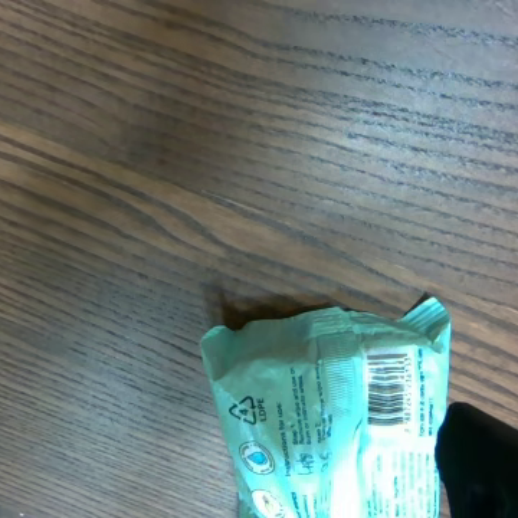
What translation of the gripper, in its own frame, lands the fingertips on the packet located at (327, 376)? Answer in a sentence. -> The fingertips will meet the packet located at (327, 376) after a gripper-frame move of 4.1 cm right, 2.9 cm down and 5.0 cm forward.
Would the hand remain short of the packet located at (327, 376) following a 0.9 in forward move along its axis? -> Yes
